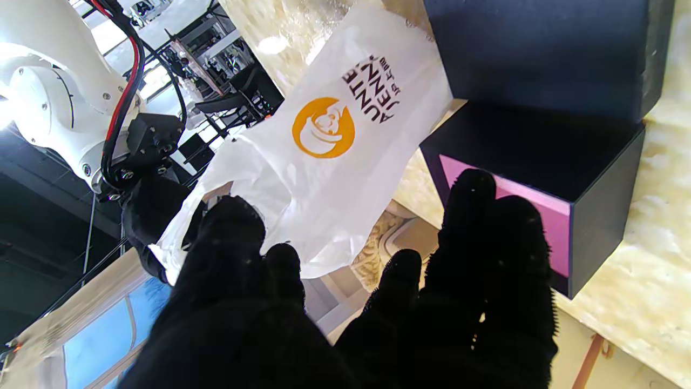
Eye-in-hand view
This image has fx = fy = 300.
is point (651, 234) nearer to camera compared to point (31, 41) Yep
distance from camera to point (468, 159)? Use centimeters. 21.9
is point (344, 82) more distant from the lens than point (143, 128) Nope
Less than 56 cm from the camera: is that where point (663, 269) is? Yep
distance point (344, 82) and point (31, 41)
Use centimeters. 29.6
